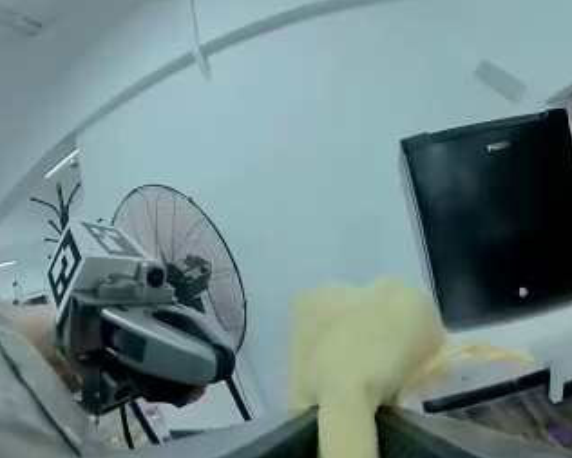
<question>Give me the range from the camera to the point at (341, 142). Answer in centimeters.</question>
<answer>I'd estimate 122.4 centimeters.</answer>
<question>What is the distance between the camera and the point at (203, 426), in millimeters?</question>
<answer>Roughly 1516 millimeters from the viewpoint.</answer>
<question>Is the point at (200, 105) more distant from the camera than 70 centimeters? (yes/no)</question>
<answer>Yes</answer>
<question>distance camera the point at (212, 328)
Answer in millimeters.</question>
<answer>210 millimeters or so.</answer>
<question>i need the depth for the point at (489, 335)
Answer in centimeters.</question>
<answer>About 47.5 centimeters.</answer>
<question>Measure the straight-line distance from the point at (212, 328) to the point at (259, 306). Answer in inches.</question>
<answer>About 46.4 inches apart.</answer>
